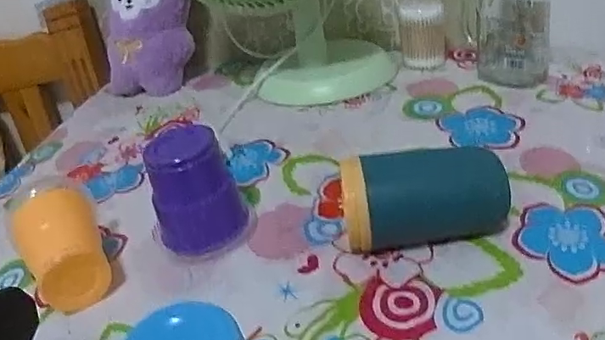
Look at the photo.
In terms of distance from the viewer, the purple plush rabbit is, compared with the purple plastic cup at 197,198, farther.
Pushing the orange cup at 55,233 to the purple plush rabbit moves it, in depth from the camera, farther
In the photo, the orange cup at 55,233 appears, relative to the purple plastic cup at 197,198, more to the left.
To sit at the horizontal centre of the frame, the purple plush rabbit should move right.
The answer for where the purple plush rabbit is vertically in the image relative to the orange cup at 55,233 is up.
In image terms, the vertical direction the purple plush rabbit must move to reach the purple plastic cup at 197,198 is down.
